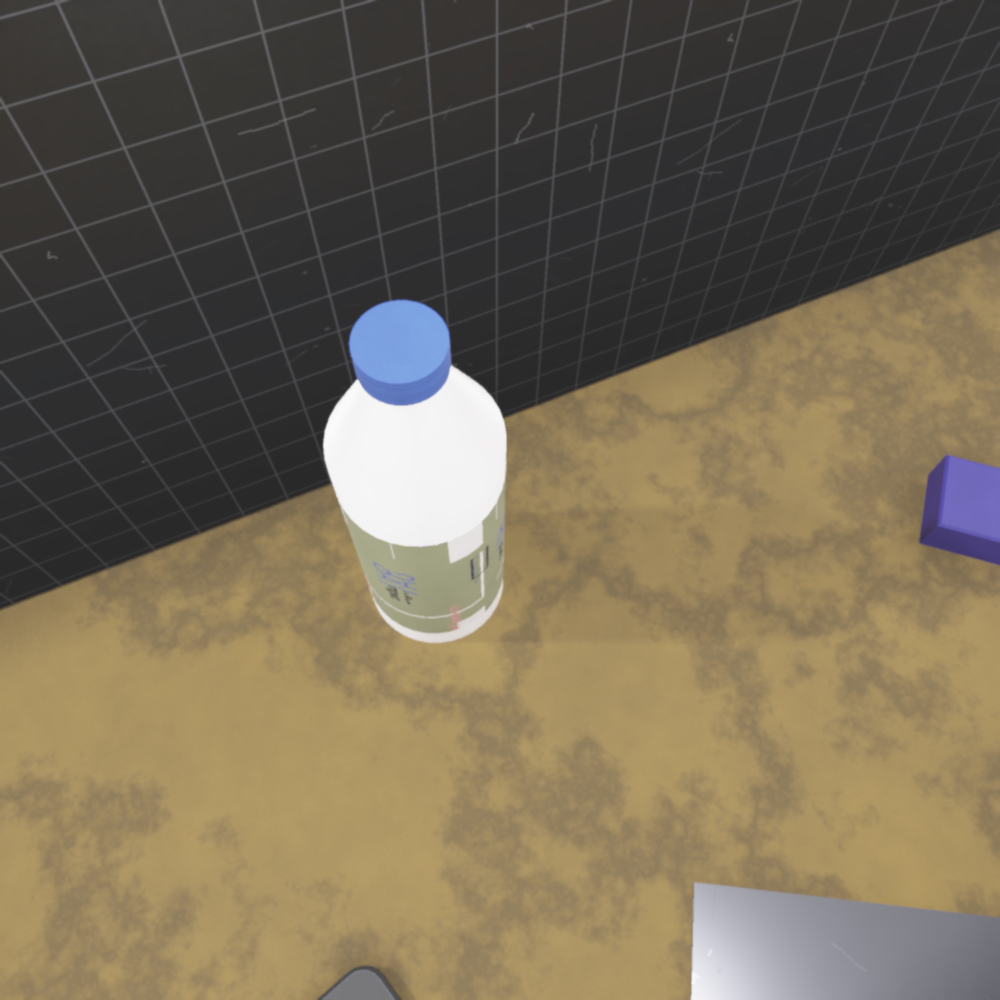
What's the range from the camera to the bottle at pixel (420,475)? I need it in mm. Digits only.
318
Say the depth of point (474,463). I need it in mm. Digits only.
327
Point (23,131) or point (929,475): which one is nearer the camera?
point (23,131)
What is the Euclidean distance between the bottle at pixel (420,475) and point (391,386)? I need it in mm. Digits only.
43
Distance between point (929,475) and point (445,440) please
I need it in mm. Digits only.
302
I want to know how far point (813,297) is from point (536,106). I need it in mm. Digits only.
405
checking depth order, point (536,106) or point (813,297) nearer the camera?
point (536,106)
